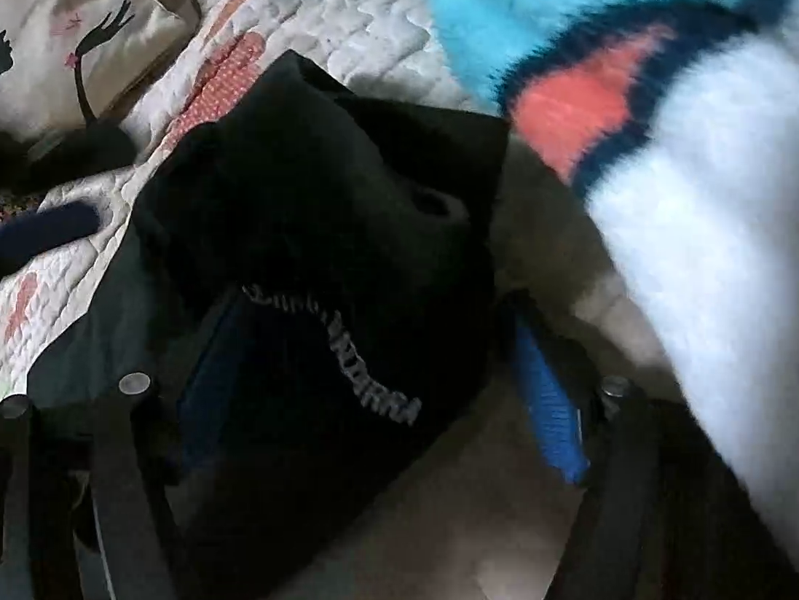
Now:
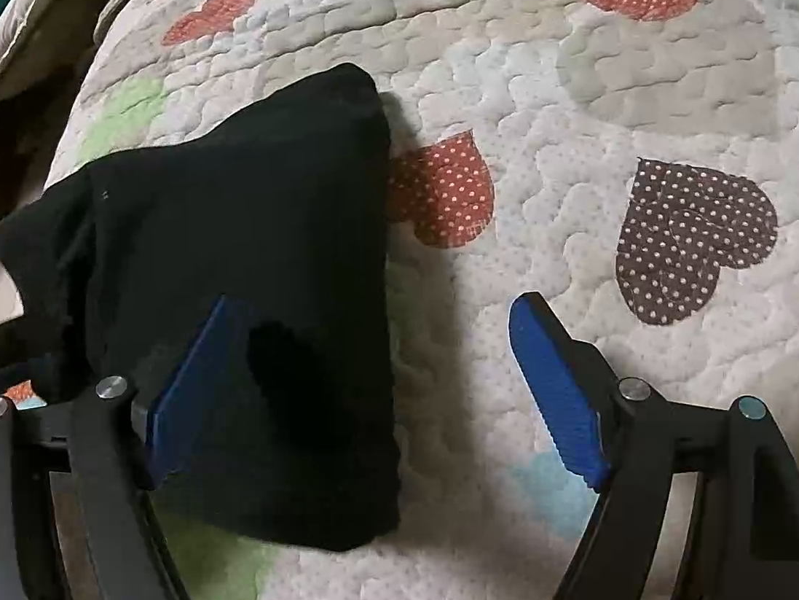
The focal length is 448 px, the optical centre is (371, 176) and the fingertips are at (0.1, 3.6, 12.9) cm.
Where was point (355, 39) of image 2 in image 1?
[89, 277]
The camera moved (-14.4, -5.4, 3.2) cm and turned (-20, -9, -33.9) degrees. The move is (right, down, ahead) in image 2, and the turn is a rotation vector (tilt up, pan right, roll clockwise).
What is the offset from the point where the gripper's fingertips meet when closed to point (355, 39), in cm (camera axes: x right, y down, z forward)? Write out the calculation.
Same point in image 1: (89, 277)
Lens distortion: too large to triangulate
Estimated depth ≈ 27.4 cm
Right of the camera ≈ -1.0 cm
Down from the camera ≈ -8.6 cm
From the fingertips = (right, down, depth) - fingertips = (-1.0, -8.6, 27.4) - (0.1, 3.6, 12.9) = (-1.1, -12.2, 14.5) cm
Between the fingers? no
